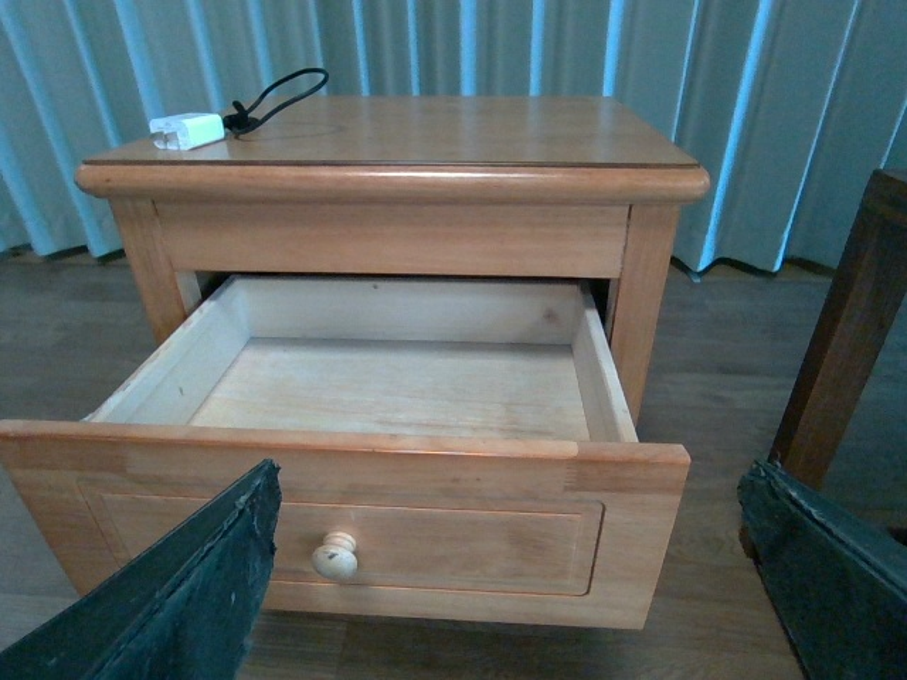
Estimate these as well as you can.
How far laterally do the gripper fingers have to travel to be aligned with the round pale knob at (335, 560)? 7.3 centimetres to the left.
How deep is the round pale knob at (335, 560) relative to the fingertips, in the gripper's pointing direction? 13.0 centimetres.
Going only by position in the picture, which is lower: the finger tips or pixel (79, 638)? Pixel (79, 638).
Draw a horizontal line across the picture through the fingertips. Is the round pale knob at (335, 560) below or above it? Below.
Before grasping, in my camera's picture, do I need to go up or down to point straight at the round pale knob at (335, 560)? Down.
